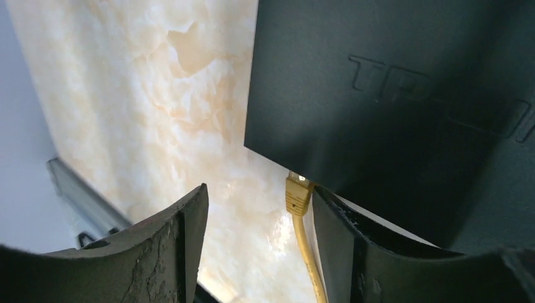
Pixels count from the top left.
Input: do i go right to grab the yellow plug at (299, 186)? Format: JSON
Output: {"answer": true}
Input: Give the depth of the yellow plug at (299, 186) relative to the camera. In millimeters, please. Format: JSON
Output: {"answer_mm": 137}
